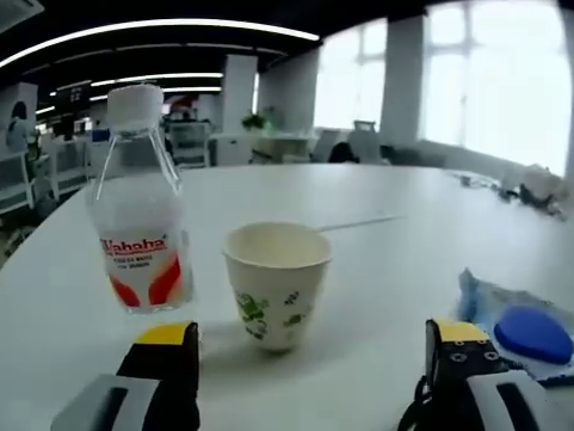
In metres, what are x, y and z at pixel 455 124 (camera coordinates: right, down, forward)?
(1.725, -0.952, 2.079)

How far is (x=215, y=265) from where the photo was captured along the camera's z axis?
0.28m

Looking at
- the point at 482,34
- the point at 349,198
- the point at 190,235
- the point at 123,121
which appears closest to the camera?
the point at 123,121

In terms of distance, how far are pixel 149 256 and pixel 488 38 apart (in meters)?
2.98

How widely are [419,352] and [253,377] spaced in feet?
0.43

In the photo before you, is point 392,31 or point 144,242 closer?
point 144,242

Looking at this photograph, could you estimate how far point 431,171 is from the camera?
3.875 feet

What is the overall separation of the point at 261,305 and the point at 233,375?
0.06 metres

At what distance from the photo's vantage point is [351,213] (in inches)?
18.89

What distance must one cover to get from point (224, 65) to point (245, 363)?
611.3 cm

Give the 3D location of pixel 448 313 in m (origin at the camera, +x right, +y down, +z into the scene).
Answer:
(0.160, 0.099, 0.203)

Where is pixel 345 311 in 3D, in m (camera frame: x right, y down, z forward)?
(0.053, 0.089, 0.219)

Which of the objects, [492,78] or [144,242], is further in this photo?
[492,78]

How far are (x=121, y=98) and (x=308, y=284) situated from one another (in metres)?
0.15

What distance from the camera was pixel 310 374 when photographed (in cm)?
15.2

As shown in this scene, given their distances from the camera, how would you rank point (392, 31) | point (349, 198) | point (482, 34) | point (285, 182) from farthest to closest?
point (392, 31)
point (482, 34)
point (285, 182)
point (349, 198)

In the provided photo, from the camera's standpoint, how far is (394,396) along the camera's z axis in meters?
0.13

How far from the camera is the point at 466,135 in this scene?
1.98m

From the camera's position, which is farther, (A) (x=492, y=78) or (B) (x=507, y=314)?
(A) (x=492, y=78)

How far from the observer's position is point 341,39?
3494 mm

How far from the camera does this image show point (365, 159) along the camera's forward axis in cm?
198.2

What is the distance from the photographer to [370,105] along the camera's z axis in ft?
10.53

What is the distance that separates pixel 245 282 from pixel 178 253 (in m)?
0.04
